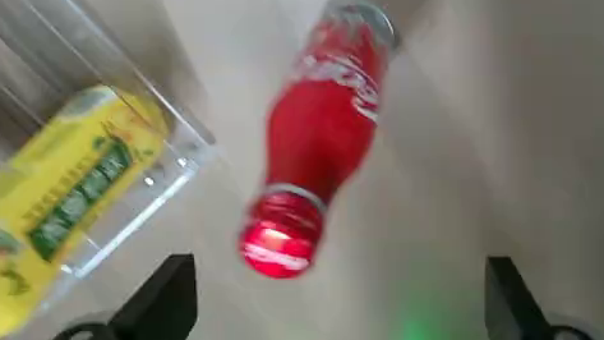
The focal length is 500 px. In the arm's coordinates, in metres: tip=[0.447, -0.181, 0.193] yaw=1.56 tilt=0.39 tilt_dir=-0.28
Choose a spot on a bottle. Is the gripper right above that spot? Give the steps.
Bottle: at (326, 108)
Spot straight below the gripper: (373, 128)
Error right in the image: about -0.019 m
Error up in the image: about 0.015 m
Image right, in the arm's axes = (cos(yaw), sin(yaw)) = (cos(1.56), sin(1.56)) = (0.011, 1.000)
Image up, in the arm's axes = (-sin(yaw), cos(yaw)) = (-1.000, 0.011)
Move = error right * image right + error up * image up = -0.019 * (0.011, 1.000) + 0.015 * (-1.000, 0.011) = (-0.015, -0.019) m
Target = tip + move = (0.447, -0.181) + (-0.015, -0.019) = (0.432, -0.200) m
Length of the move = sqrt((-0.015)^2 + (-0.019)^2) = 0.024 m
Lined up (within 0.02 m)? 0.024 >= 0.02, so no
